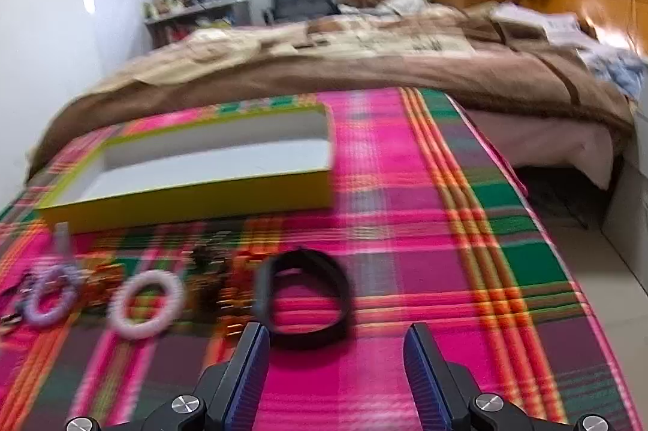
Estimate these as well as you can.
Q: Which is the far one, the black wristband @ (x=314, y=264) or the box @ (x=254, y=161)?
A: the box
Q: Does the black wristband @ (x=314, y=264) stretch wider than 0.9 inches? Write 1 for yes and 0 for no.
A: 1
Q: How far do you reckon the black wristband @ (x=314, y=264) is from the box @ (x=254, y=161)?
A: approx. 6.7 inches
